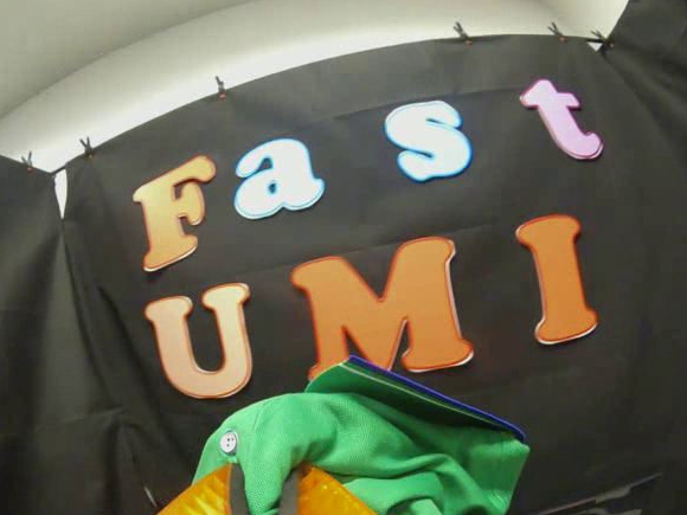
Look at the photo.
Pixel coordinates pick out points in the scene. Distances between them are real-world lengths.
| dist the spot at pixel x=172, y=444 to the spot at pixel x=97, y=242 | 82 centimeters |
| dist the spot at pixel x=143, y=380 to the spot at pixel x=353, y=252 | 76 centimeters |
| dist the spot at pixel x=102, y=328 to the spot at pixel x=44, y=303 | 22 centimeters |
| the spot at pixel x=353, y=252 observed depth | 97 centimeters |
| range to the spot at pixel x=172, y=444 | 94 centimeters |
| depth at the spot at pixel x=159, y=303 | 103 centimeters |
